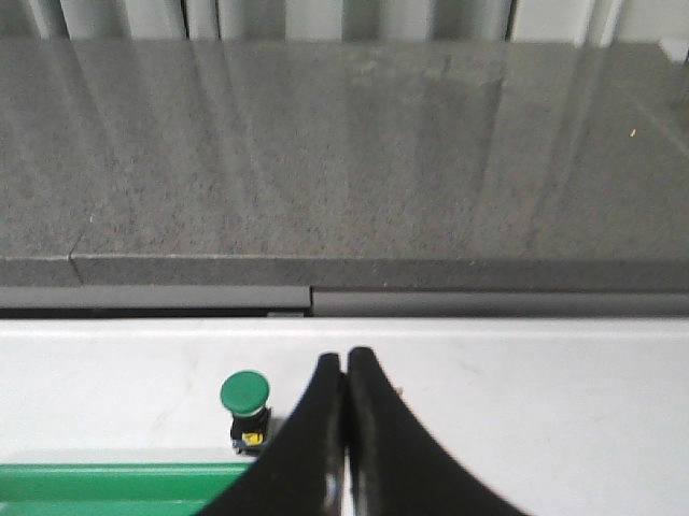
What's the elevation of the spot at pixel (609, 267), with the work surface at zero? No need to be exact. It's 9 centimeters up.
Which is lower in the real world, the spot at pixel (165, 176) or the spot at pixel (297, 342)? It's the spot at pixel (297, 342).
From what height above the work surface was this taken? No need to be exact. It's 44 centimeters up.
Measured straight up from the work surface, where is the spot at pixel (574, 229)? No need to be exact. Its height is 10 centimeters.
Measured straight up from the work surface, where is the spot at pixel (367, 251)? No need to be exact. Its height is 10 centimeters.
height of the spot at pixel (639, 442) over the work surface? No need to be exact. It's 0 centimeters up.
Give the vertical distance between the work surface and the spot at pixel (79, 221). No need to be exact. Its height is 10 centimeters.
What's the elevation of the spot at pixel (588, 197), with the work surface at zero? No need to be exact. Its height is 9 centimeters.
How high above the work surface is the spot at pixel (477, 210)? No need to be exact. It's 9 centimeters up.
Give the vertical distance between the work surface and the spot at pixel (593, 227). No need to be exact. Its height is 10 centimeters.
